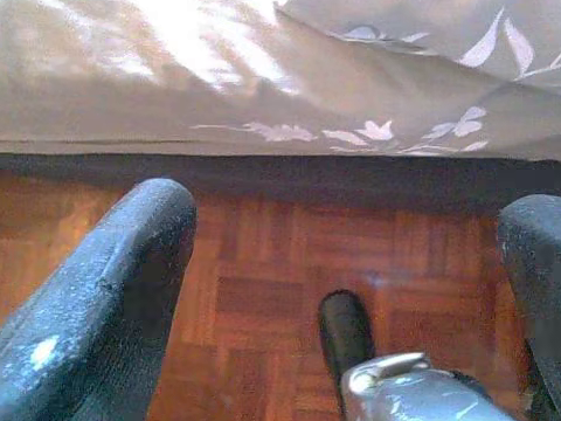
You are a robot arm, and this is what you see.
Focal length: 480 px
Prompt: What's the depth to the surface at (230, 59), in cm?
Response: 28.5

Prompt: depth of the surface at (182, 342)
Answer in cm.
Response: 72.6

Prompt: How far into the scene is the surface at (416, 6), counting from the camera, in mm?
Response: 194

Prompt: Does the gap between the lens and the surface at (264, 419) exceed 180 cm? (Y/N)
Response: N

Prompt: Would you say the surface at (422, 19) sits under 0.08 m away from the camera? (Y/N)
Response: N

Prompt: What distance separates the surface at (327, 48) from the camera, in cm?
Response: 26.6

